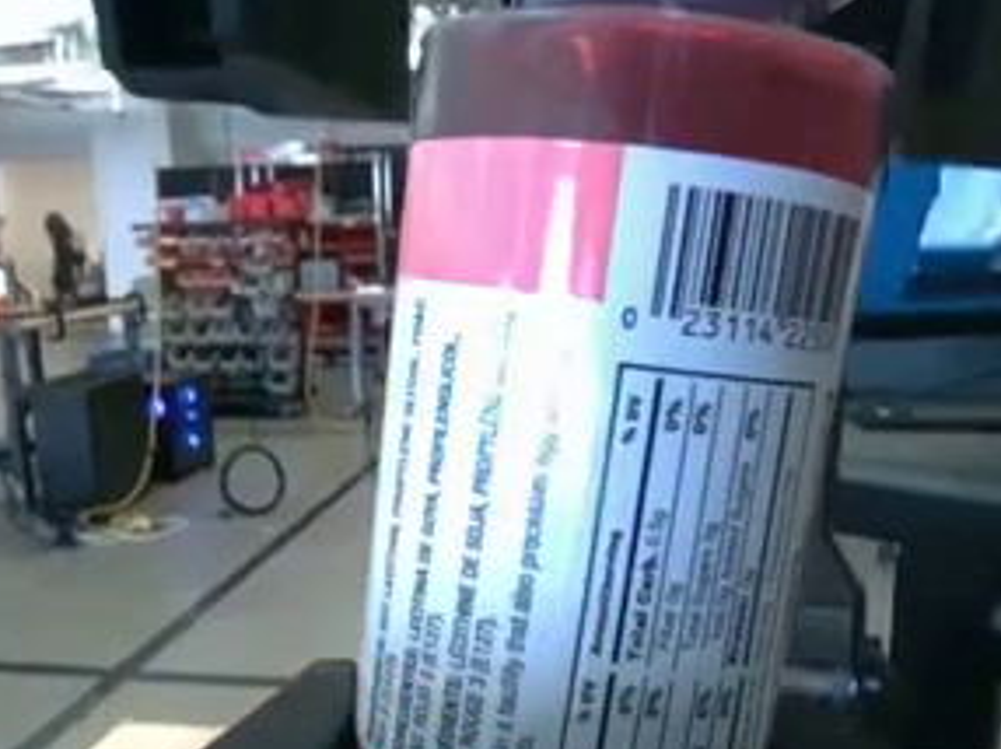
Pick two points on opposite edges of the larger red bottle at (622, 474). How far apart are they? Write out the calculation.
Actual span: about 3.1 cm
Edges: (384, 448), (818, 496)
Span in the image = sqrt((818 - 384)^2 + (496 - 448)^2) = 437 px
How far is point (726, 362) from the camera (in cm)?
7.4
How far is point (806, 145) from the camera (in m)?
0.072
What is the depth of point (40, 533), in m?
4.369
